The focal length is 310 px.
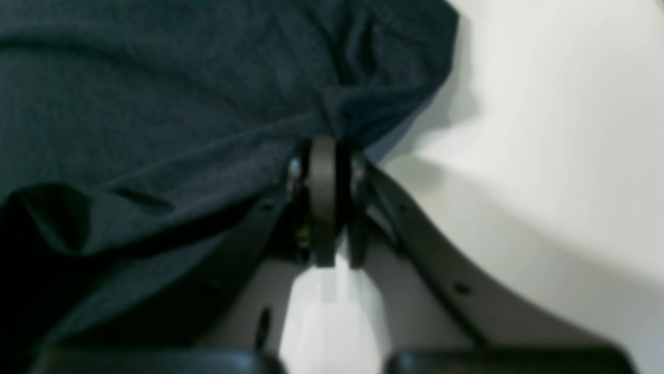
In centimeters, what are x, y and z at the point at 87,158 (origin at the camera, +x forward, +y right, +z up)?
(13.6, -10.8, 1.3)

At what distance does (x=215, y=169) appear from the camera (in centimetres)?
12.7

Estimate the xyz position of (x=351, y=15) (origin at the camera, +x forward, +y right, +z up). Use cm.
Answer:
(13.4, 0.9, 7.6)

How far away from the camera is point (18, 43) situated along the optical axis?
151 mm

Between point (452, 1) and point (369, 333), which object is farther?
point (452, 1)

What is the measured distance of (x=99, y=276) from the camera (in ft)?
0.405

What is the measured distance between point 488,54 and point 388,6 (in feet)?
0.157

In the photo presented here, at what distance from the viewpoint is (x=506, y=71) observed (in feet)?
0.403

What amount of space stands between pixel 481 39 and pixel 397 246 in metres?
0.104

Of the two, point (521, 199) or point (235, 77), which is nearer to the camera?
point (521, 199)

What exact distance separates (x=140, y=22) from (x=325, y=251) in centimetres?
14.4

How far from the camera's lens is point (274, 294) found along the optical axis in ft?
0.253

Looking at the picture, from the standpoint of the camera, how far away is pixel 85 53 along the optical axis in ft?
0.484

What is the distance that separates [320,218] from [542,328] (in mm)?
63

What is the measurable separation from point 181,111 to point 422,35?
110mm

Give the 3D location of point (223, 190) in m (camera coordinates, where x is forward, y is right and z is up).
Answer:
(0.123, -0.043, -0.001)

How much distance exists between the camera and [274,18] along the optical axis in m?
0.141

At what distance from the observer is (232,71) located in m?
0.139

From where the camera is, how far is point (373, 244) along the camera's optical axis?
0.299ft

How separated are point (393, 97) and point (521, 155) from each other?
2.13 inches

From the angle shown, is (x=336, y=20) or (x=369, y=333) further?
(x=336, y=20)
